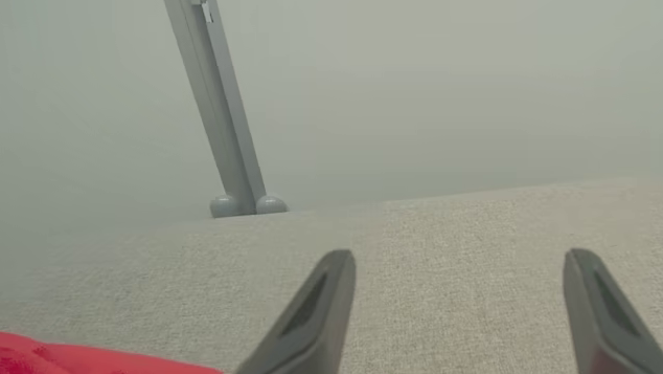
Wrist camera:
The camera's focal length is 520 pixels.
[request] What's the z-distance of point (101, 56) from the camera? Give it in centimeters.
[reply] 70.7 centimeters.
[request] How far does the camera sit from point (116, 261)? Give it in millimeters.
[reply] 398 millimeters.
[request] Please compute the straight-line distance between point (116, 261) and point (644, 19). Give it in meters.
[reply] 0.621 meters.
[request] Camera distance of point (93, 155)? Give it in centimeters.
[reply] 77.1 centimeters.
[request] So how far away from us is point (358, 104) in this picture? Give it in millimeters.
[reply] 684 millimeters.
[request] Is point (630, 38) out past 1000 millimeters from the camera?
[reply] Nope.
